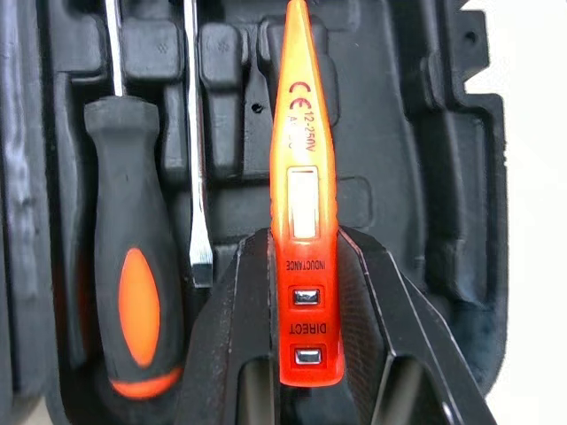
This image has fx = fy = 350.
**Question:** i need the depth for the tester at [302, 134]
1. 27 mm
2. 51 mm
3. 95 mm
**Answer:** 3.

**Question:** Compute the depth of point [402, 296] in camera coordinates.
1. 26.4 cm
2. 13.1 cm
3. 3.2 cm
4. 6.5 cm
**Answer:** 4.

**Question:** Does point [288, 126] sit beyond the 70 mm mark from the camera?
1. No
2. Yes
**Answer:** 2.

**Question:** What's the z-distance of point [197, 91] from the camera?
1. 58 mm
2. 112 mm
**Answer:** 2.

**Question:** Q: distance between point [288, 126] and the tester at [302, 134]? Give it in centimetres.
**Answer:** 0.5 cm

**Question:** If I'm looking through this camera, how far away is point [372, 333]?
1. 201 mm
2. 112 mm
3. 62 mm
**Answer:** 3.

